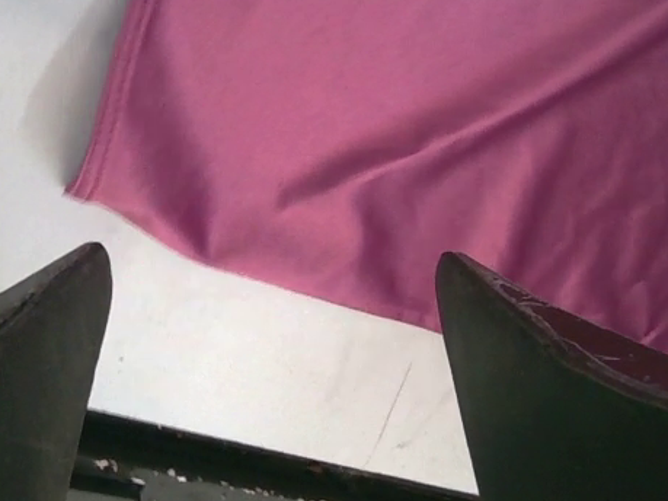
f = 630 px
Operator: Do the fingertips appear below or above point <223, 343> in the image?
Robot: In the image, the fingertips are above point <223, 343>.
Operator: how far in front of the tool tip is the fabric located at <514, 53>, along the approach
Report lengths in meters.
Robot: Approximately 0.111 m.
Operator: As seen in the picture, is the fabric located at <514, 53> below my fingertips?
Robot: No.
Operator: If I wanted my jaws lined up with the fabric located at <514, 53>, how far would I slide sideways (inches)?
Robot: Just about 3.7 in right.
